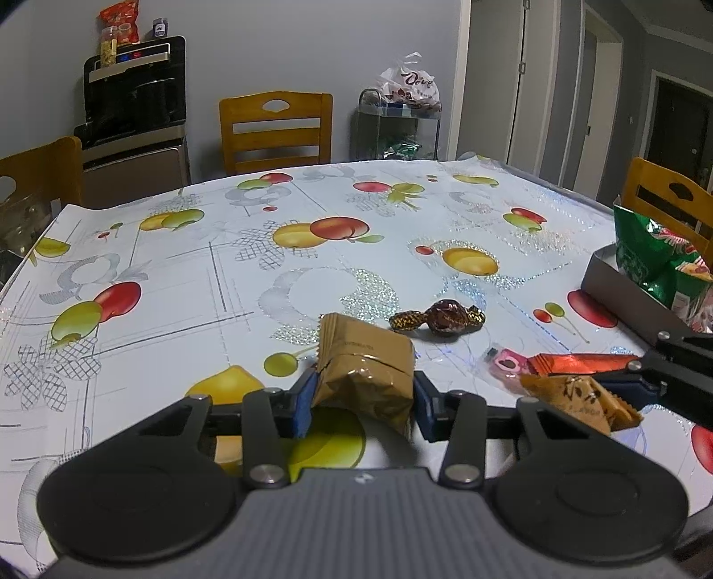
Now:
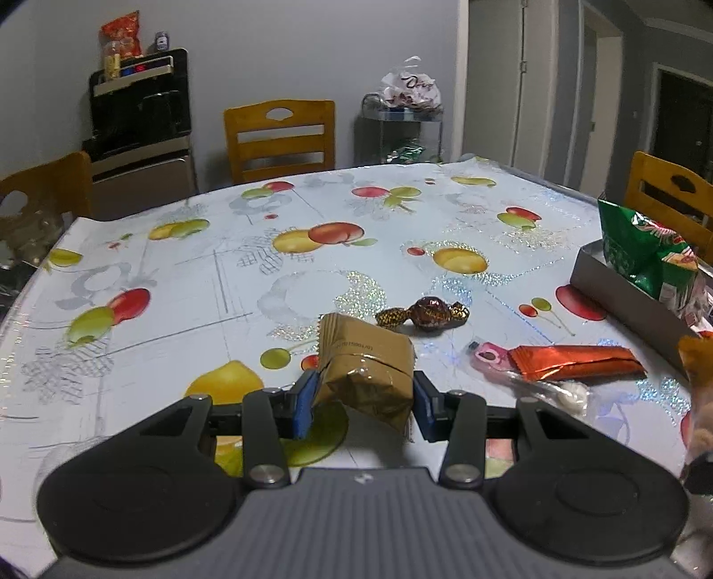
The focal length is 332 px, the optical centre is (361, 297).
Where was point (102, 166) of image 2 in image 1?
[94, 154]
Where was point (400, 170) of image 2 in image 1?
[401, 166]
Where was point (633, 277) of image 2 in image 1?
[646, 285]
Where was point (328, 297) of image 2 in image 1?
[335, 296]
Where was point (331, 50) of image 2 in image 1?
[331, 43]
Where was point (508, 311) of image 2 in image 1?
[523, 316]
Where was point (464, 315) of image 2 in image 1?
[480, 320]
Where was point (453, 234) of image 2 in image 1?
[461, 233]
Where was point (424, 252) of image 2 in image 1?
[432, 251]
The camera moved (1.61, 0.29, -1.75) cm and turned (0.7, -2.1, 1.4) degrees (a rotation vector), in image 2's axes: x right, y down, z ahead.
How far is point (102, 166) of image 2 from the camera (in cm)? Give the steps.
Match in image 1: (94, 154)
Lens distortion: too large to triangulate
Estimated depth ≈ 71.2 cm
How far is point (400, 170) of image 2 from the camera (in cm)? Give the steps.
Match in image 1: (401, 166)
Lens distortion: too large to triangulate
Estimated depth ≈ 60.5 cm
